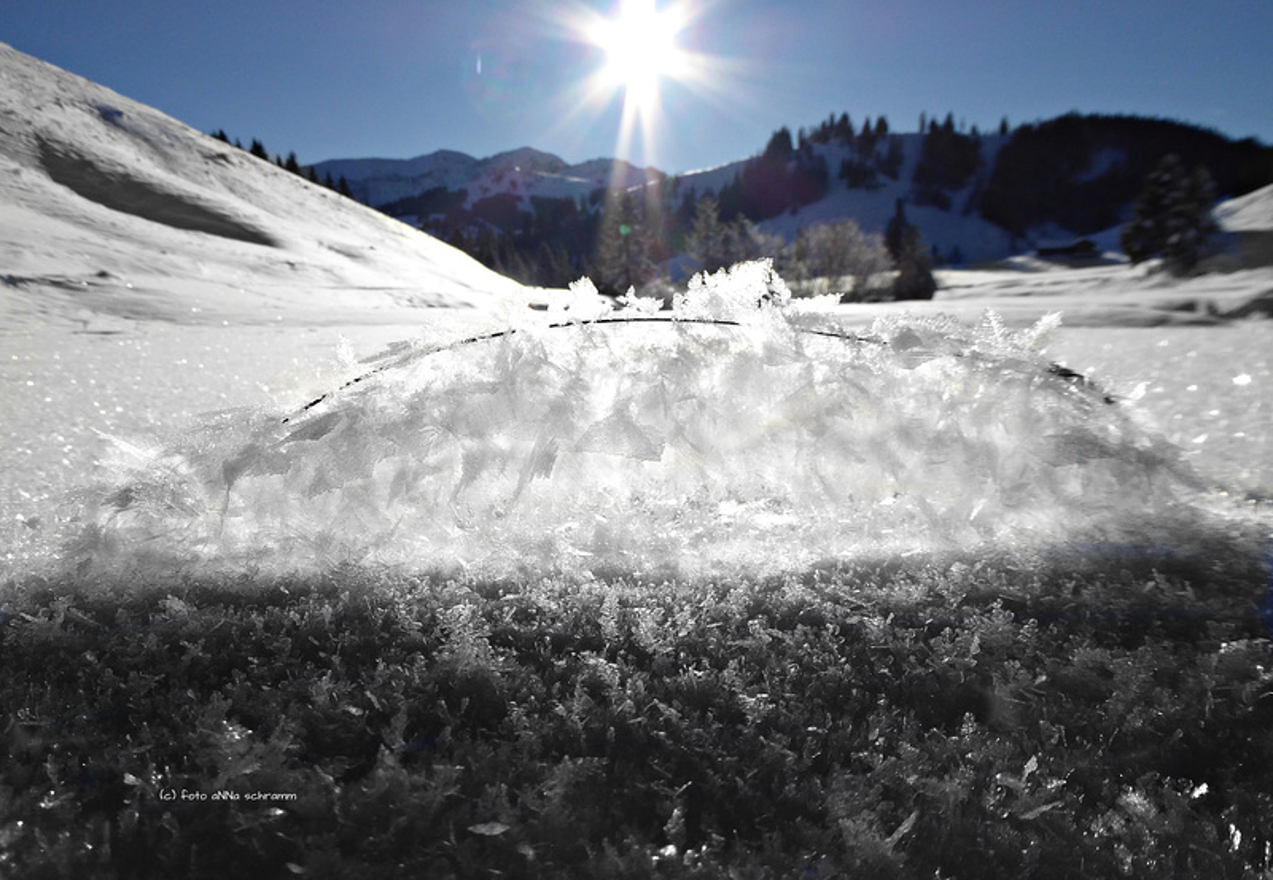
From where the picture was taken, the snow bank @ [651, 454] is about 0.242 meters away.
